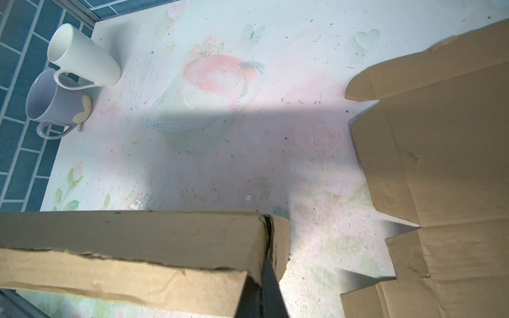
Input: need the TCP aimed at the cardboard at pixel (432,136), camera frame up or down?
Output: up
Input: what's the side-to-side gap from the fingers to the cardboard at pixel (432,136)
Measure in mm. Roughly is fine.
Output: right 218
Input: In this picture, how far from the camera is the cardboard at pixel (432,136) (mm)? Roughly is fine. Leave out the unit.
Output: 224
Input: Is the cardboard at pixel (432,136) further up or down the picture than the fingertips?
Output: up
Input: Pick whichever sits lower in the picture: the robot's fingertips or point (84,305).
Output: point (84,305)
